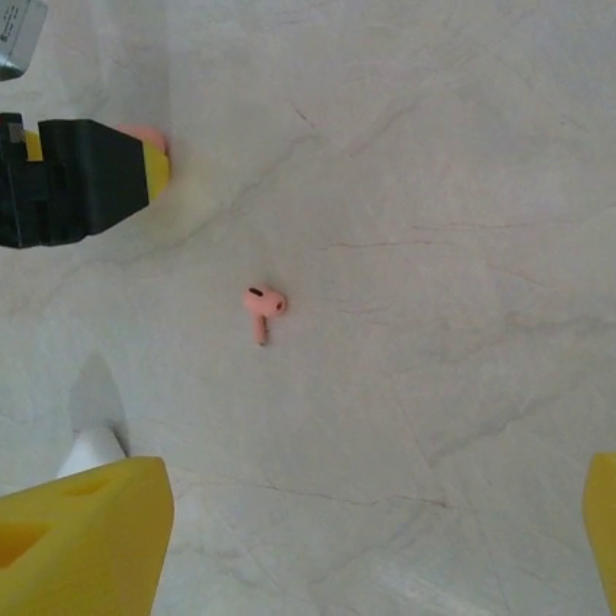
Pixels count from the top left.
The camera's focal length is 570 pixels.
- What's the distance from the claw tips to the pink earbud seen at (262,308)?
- Approximately 0.206 m
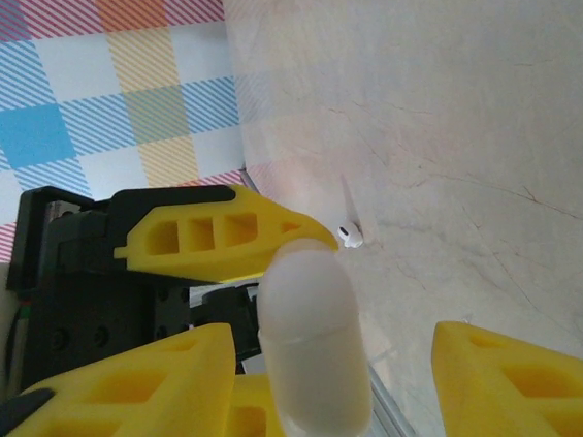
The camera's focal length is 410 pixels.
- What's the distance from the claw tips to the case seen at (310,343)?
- Approximately 0.006 m
